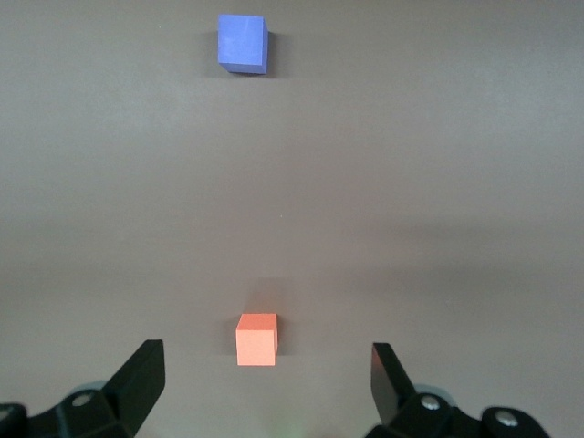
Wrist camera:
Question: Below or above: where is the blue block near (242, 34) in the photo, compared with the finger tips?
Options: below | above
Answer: above

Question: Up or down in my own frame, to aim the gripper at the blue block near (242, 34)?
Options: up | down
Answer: up

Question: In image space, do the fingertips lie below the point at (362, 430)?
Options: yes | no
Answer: no

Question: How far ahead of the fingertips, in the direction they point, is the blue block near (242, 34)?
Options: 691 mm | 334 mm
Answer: 334 mm

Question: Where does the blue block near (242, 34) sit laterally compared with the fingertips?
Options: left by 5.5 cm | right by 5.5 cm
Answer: left by 5.5 cm

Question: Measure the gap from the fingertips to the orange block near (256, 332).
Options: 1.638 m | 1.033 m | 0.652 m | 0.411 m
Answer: 0.411 m

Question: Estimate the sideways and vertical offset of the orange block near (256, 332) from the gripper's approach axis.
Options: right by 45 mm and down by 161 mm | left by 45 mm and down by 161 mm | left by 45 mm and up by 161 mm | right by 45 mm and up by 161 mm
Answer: left by 45 mm and down by 161 mm

